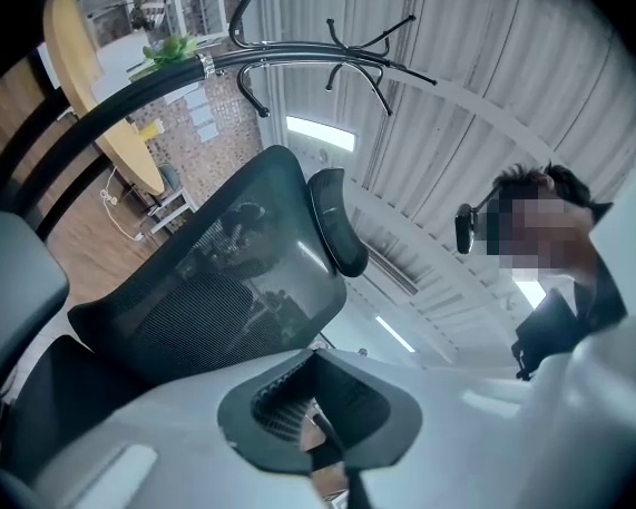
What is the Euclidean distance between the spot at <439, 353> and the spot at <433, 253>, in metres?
2.303 metres.

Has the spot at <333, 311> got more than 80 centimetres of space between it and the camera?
No.

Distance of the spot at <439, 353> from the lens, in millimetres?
2649 millimetres.

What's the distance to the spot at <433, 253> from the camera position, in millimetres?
1974 millimetres.

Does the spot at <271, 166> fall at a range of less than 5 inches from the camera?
No.

